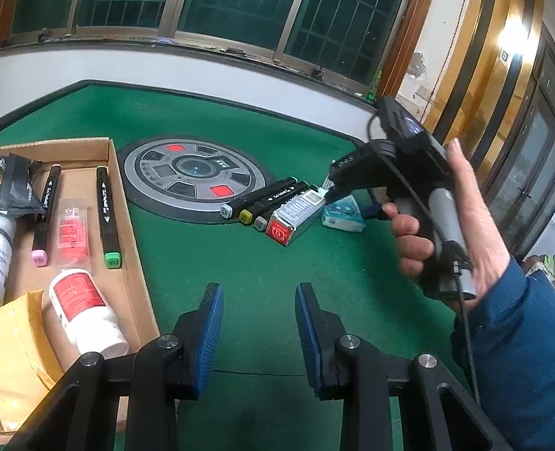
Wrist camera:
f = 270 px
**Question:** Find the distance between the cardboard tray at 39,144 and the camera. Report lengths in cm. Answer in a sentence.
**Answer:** It's 19.5 cm away.

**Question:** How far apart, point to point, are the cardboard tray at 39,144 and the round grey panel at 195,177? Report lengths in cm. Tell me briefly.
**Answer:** Looks like 20.0 cm.

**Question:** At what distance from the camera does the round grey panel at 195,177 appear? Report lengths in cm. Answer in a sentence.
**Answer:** It's 30.9 cm away.

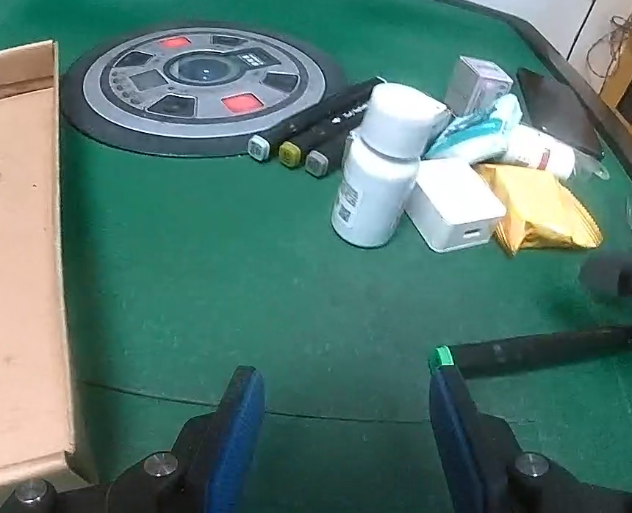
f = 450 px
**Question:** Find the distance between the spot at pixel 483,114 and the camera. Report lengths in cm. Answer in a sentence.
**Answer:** It's 26.3 cm away.

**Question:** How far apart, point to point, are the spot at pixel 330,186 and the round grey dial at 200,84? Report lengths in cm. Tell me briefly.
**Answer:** Looks like 13.5 cm.

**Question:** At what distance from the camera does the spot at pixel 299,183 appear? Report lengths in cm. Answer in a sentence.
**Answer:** It's 24.8 cm away.

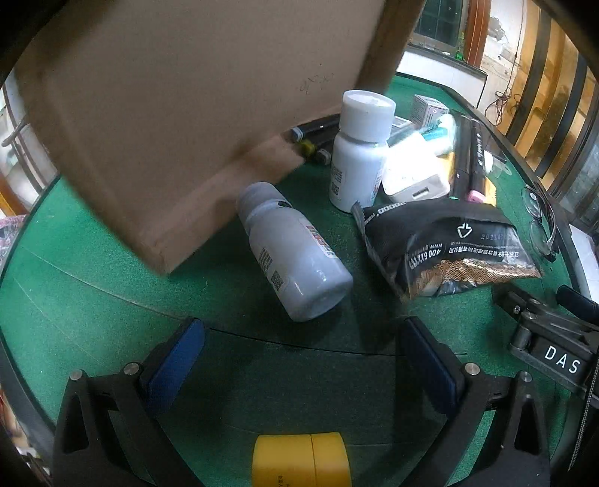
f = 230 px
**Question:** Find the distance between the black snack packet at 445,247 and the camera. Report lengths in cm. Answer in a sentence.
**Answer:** It's 10.2 cm away.

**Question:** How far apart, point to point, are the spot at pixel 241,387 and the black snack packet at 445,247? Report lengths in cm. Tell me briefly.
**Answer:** Looks like 12.6 cm.

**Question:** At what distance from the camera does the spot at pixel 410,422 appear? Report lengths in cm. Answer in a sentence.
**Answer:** It's 8.8 cm away.

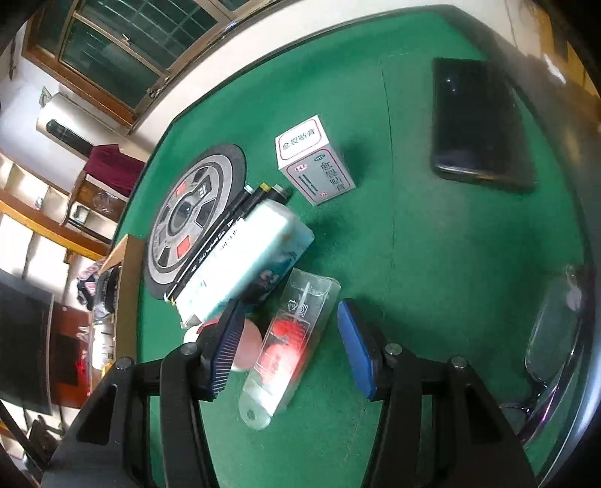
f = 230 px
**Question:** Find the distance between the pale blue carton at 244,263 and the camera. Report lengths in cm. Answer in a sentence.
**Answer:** It's 13.1 cm away.

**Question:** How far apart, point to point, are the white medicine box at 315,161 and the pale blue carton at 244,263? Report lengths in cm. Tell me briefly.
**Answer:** Looks like 7.1 cm.

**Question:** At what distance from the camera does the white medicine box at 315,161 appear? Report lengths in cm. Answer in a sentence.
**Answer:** It's 12.7 cm away.

